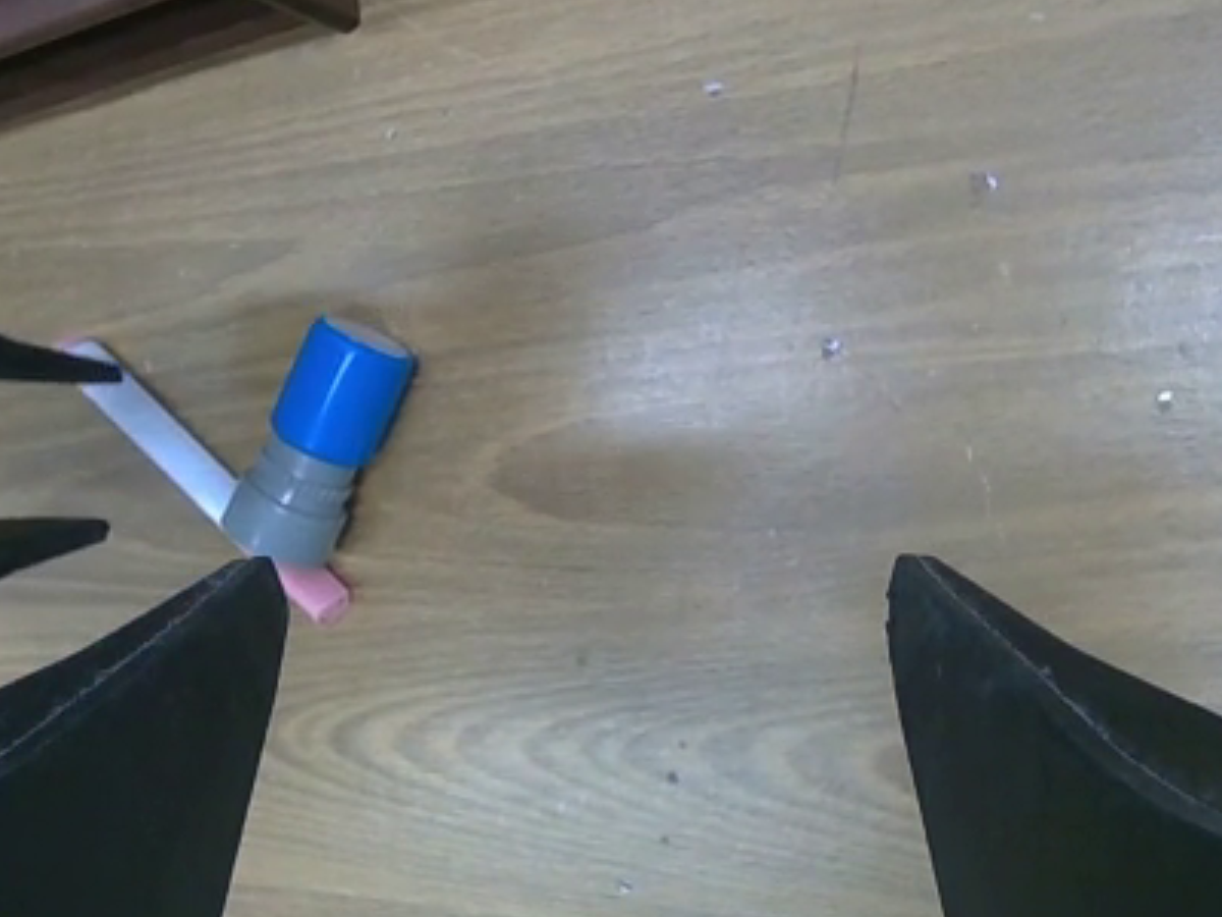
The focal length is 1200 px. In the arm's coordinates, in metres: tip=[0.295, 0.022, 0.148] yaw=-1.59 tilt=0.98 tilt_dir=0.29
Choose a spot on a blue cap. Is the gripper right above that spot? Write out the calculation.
Blue cap: pixel (352, 374)
Going straight down, the gripper lands at: (845, 537)
Error right in the image ≈ -0.115 m
Error up in the image ≈ 0.041 m
Image right, in the arm's axes = (cos(yaw), sin(yaw)) = (cos(-1.59), sin(-1.59)) = (-0.019, -1.000)
Image up, in the arm's axes = (-sin(yaw), cos(yaw)) = (1.000, -0.019)
Move = error right * image right + error up * image up = -0.115 * (-0.019, -1.000) + 0.041 * (1.000, -0.019) = (0.043, 0.114) m
New position = tip + move = (0.295, 0.022) + (0.043, 0.114) = (0.338, 0.136) m
Length of the move = sqrt(0.043^2 + 0.114^2) = 0.122 m
Lined up (within 0.02 m)? 0.122 >= 0.02, so no
